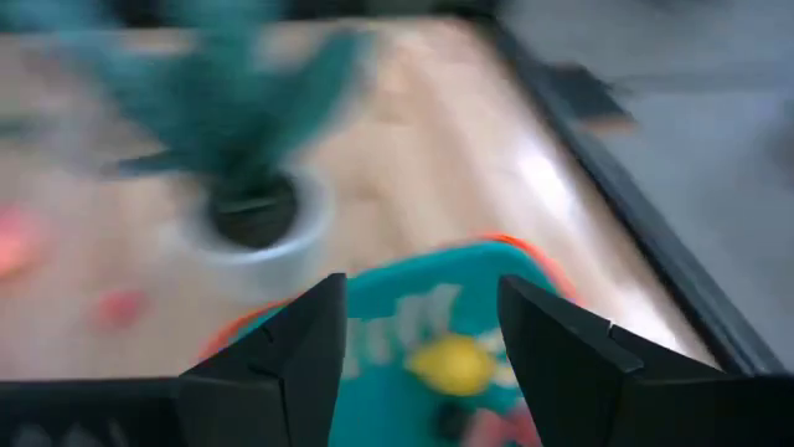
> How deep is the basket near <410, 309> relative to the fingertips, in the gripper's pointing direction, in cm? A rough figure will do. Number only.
16
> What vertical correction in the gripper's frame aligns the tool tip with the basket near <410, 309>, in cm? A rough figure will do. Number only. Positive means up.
-11
